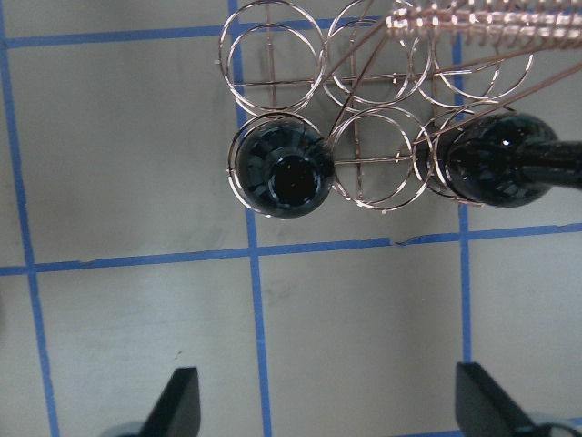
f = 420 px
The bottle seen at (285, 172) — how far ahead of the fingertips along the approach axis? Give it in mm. Around 53 mm to go.
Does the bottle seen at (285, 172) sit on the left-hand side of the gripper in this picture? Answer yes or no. yes
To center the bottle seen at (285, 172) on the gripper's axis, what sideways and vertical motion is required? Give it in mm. Move 16 mm to the left and 77 mm up.
